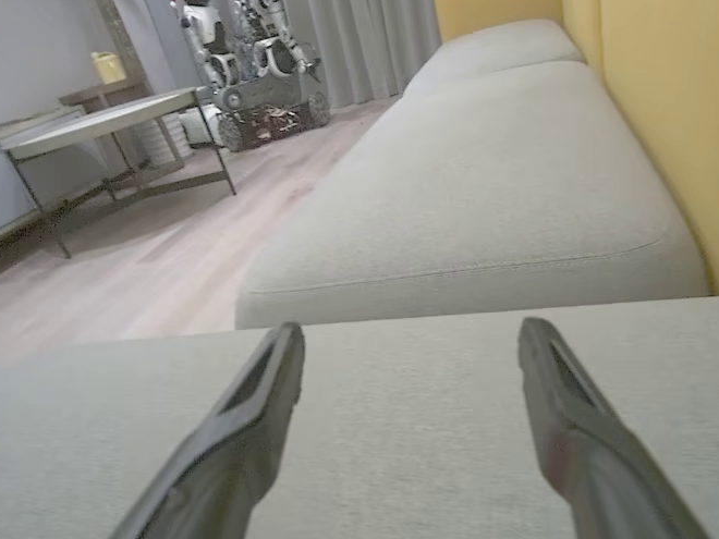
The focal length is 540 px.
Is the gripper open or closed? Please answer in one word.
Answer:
Open
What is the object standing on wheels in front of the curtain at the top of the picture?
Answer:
It is a wheeled robot with mechanical arms.
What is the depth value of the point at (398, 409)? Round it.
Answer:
0.3 m
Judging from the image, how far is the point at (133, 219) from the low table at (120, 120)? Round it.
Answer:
0.6 m
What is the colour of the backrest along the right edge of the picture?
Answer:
The backrest is yellow.
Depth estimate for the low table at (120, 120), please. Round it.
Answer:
2.1 m
